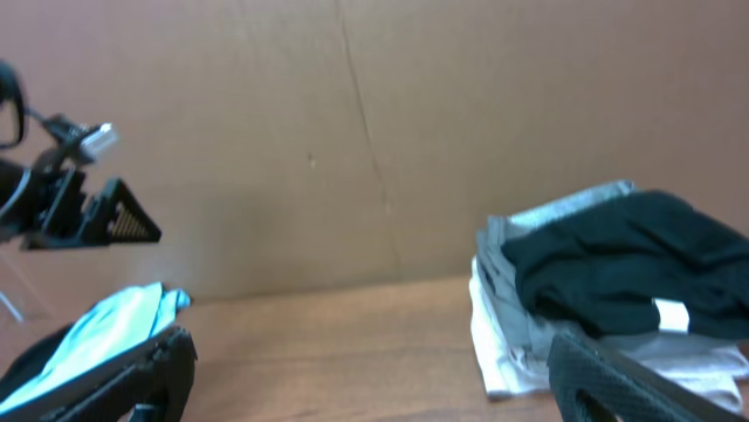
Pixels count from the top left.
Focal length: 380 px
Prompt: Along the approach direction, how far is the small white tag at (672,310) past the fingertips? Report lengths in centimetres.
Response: 23.9

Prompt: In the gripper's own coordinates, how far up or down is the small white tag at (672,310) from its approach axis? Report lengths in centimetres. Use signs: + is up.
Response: -18.3

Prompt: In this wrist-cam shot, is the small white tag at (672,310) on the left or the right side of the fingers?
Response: right

